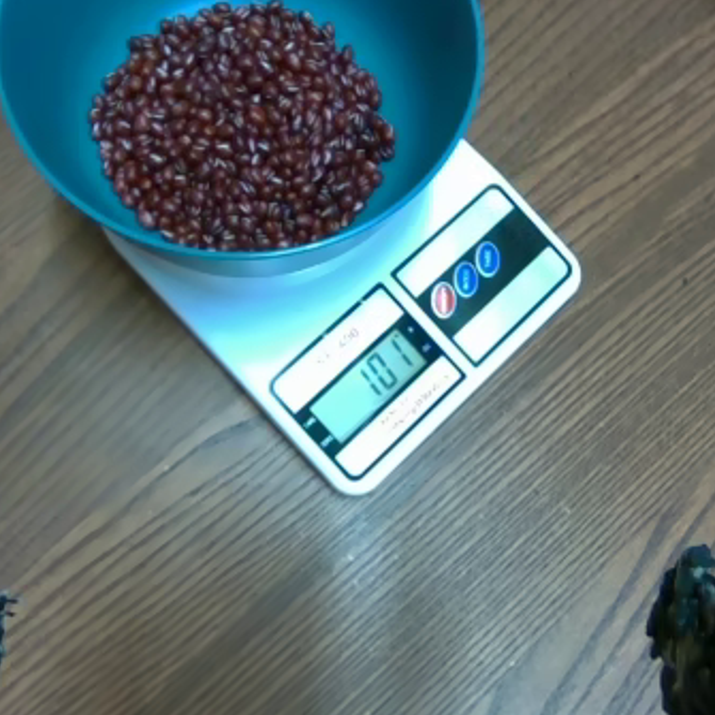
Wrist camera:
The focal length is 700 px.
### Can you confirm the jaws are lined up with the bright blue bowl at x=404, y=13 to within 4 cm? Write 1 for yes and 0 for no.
0

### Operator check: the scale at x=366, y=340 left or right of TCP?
Right.

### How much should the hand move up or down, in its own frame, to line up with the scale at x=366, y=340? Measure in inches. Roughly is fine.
Go 2 in down.

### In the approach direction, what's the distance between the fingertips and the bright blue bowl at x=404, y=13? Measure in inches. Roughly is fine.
10 in.

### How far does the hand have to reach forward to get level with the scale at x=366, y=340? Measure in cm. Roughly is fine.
Looks like 20 cm.

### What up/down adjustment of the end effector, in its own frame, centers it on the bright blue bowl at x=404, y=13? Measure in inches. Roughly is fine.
Move the gripper 3 in up.

